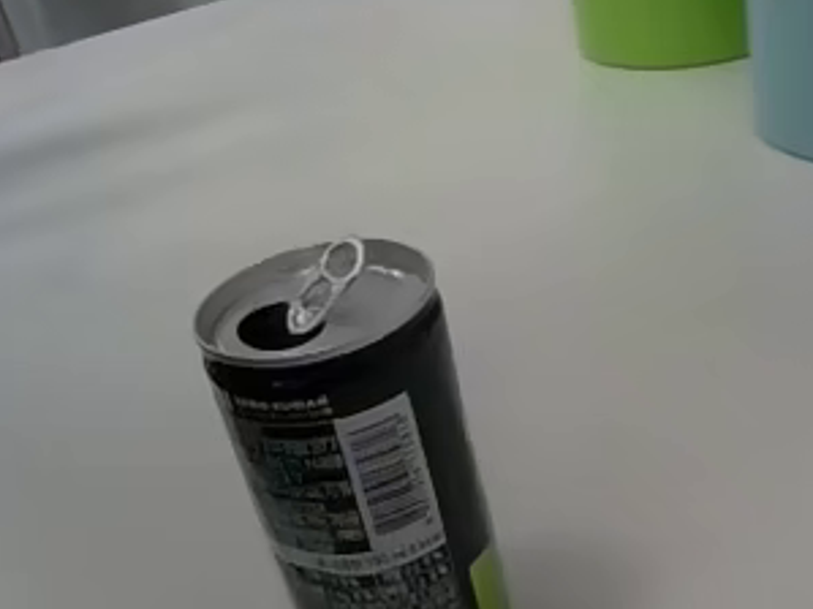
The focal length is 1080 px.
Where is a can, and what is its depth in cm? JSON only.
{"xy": [341, 398], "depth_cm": 21.3}
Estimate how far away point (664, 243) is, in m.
0.46
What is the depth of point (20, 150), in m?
0.71
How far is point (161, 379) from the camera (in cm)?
41.9
